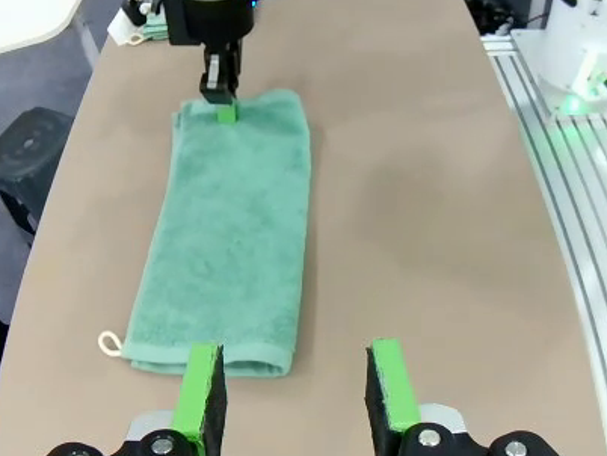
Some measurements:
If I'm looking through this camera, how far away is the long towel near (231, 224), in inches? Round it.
23
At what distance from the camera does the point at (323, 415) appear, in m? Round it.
0.46
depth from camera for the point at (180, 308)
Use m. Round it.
0.53
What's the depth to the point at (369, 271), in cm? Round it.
54
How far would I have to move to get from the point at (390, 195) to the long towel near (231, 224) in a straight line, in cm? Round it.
17
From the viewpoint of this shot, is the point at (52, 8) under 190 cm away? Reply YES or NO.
YES.
